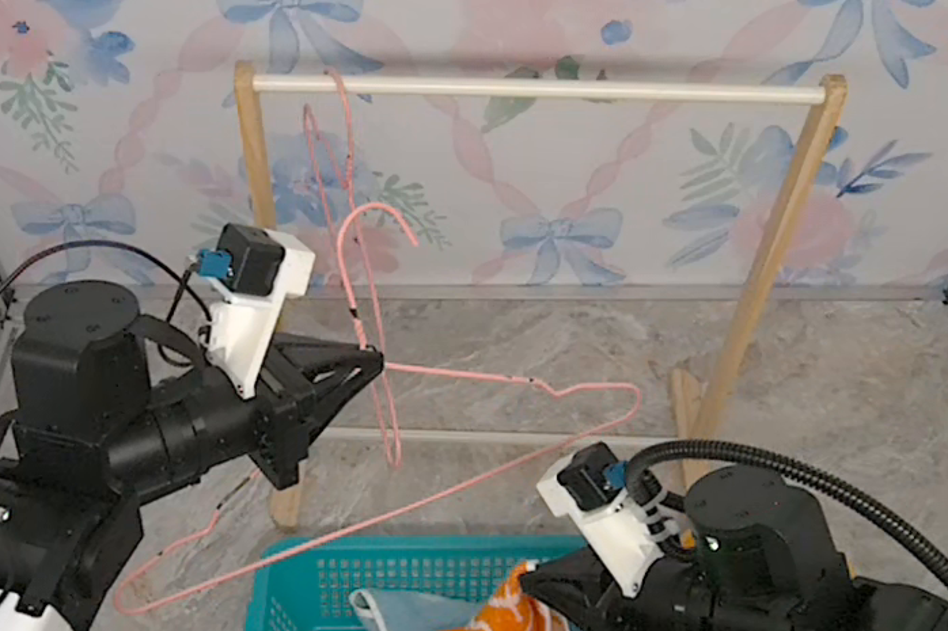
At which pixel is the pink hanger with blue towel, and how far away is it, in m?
(329, 177), 1.143 m
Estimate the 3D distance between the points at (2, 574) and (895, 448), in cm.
93.9
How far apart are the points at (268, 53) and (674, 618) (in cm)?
70.5
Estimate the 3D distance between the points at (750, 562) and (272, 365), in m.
0.289
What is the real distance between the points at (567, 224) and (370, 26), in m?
0.338
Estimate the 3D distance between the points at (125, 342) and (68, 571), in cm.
11.5
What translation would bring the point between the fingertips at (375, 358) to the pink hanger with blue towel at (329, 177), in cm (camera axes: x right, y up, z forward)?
-7.4, 22.4, 48.3
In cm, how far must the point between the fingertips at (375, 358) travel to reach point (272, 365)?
9.1
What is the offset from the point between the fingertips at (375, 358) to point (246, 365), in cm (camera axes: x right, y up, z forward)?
-6.9, -0.7, -8.5
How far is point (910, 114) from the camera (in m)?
1.061
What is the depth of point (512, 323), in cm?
121.1
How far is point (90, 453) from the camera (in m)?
0.515
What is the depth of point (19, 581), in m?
0.480
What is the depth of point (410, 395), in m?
1.139
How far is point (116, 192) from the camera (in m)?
1.156
